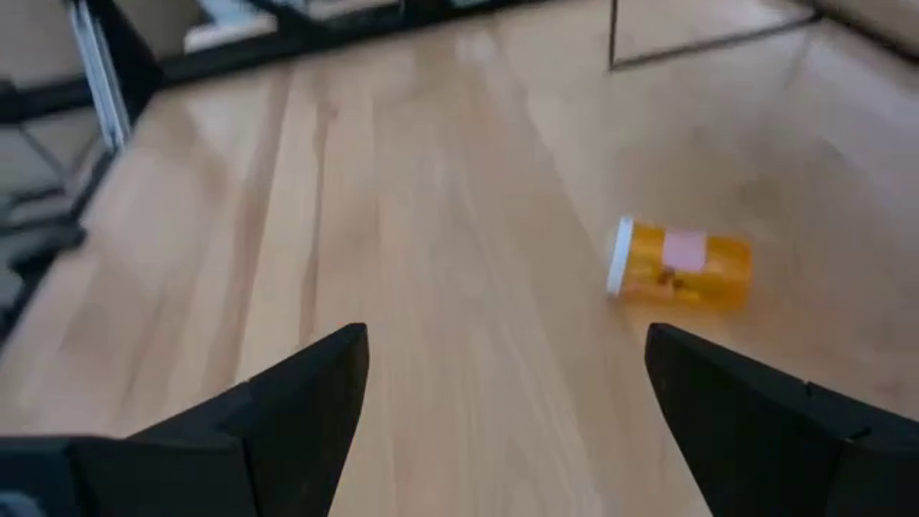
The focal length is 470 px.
Ignore everything else; how wide is the orange bottle at 678,266? Use a full sentence.
Answer: The width across the orange bottle at 678,266 works out to 4.0cm.
Give me a length estimate for the orange bottle at 678,266. Use a full sentence.
Answer: The object referred to as the orange bottle at 678,266 is roughly 7.0cm long.
Report the depth value at the orange bottle at 678,266. Use a full sentence.
Answer: The range from the camera to the orange bottle at 678,266 is 24.3cm.
